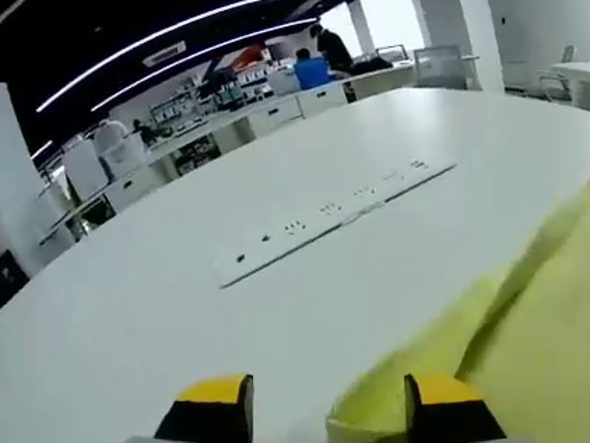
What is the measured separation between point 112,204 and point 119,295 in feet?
6.121

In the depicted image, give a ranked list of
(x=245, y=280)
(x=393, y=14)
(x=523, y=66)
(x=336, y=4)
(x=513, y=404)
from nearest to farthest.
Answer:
(x=513, y=404) < (x=245, y=280) < (x=523, y=66) < (x=393, y=14) < (x=336, y=4)

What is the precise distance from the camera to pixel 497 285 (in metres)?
0.148

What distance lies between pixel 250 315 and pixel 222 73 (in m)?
6.168

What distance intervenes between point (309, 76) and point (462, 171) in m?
2.414

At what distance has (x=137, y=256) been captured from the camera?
1.379 ft

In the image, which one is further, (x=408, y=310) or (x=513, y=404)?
(x=408, y=310)

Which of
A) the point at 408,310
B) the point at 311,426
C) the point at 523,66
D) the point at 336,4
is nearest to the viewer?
the point at 311,426

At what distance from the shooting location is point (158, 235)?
45.9 cm

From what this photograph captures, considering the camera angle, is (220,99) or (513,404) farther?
(220,99)

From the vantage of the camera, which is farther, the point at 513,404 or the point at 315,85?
the point at 315,85

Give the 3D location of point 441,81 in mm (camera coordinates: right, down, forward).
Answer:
(1299, -1341, 2282)

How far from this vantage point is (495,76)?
3240 mm

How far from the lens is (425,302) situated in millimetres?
172

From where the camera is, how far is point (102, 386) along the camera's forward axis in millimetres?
201

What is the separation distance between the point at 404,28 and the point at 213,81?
3.791 metres

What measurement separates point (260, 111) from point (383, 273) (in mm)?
2163

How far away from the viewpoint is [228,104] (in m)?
5.352

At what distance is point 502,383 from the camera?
10.1 centimetres

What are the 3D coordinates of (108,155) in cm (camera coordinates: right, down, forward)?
(-136.0, -50.9, 180.5)

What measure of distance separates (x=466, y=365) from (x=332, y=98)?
2.475m

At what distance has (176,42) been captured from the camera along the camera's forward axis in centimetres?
500.0

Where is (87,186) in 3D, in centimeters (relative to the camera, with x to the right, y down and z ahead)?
(-153.2, -30.0, 177.5)
